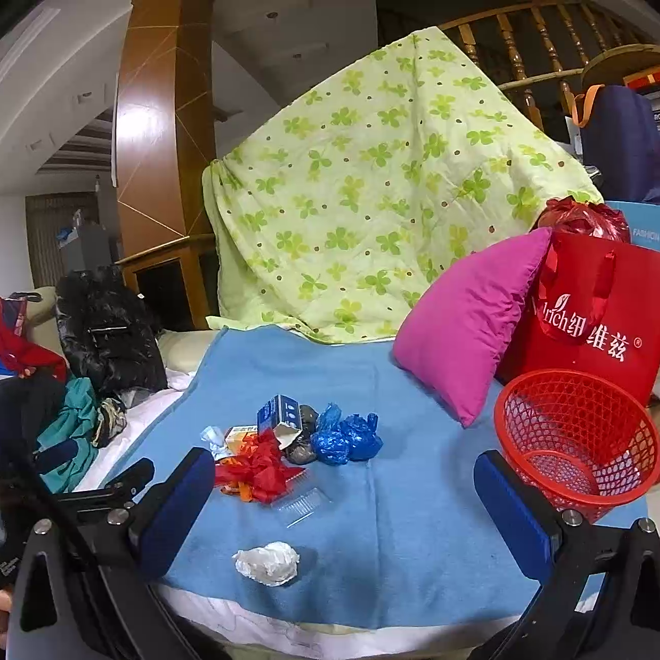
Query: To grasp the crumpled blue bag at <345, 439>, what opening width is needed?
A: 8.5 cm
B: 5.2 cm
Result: B: 5.2 cm
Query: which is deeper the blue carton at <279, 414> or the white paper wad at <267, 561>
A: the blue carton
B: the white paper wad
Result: A: the blue carton
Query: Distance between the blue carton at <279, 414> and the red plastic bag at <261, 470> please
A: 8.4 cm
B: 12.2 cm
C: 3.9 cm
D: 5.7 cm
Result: B: 12.2 cm
